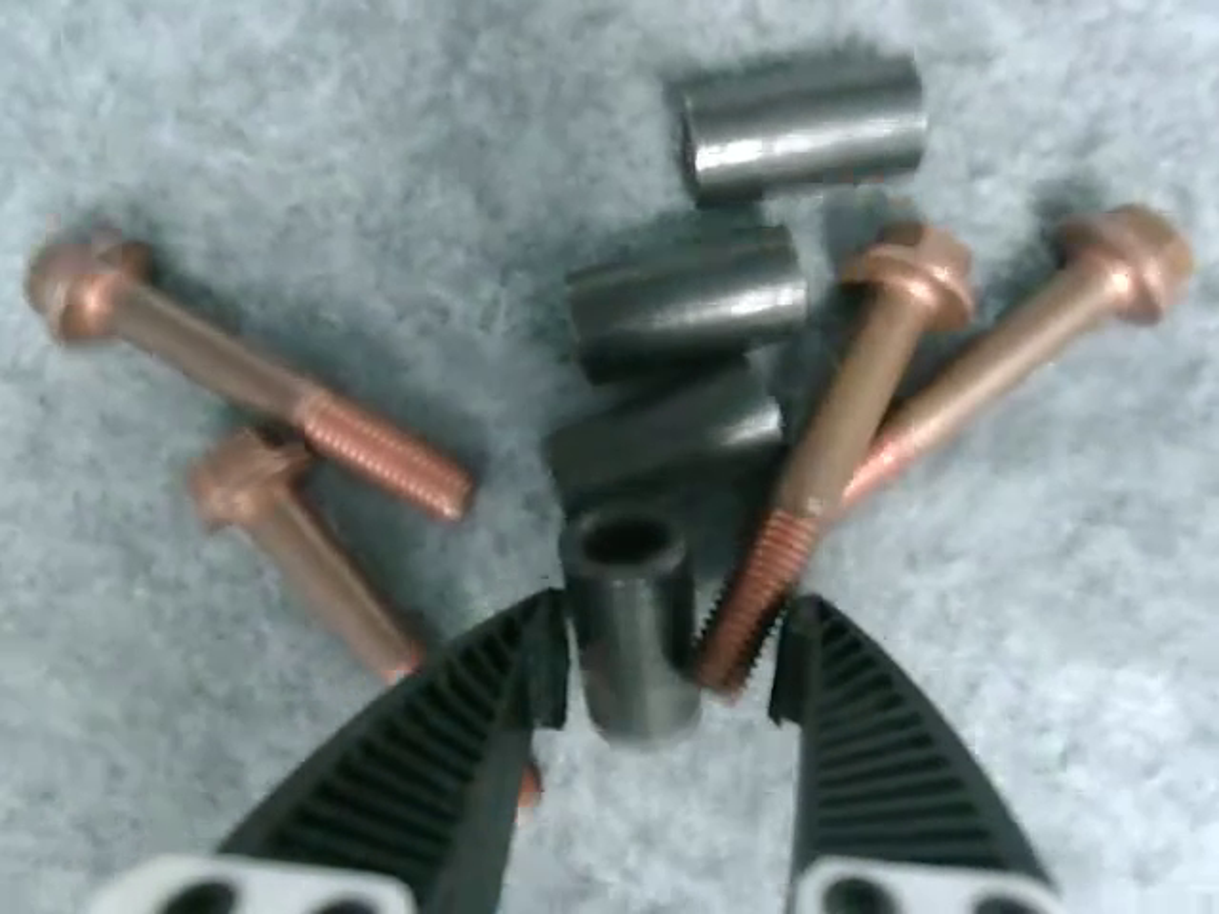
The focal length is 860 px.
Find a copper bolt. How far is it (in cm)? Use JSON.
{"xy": [90, 290], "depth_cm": 13.0}
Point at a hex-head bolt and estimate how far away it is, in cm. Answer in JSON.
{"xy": [1128, 267], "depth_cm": 12.1}
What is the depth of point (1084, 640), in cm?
13.3
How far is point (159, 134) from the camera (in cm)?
14.5
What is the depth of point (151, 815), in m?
0.14
